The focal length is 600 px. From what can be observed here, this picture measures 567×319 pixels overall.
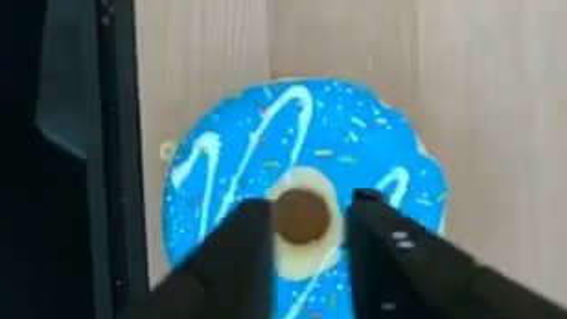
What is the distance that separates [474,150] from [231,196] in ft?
0.249

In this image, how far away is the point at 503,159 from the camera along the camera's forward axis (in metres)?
0.185

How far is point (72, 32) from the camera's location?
193 mm

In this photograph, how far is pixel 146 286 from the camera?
201 mm

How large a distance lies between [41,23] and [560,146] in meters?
0.170

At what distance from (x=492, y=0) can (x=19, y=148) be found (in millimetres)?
160

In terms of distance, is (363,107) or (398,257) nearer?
(398,257)

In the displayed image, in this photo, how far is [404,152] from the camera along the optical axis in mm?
163

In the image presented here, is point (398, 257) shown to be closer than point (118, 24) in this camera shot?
Yes

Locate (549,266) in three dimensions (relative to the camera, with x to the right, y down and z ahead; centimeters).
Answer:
(8.0, 3.2, 18.7)

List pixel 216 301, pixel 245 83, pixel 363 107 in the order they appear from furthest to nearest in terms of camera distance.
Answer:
pixel 245 83
pixel 363 107
pixel 216 301

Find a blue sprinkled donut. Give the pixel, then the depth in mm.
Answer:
(302, 218), 171 mm

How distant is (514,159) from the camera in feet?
0.605

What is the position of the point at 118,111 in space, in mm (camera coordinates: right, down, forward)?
(-55, -16, 194)

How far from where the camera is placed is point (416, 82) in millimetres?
184

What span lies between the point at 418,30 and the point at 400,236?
0.114 meters

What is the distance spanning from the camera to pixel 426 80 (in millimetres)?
184

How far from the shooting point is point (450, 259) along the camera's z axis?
0.253 feet
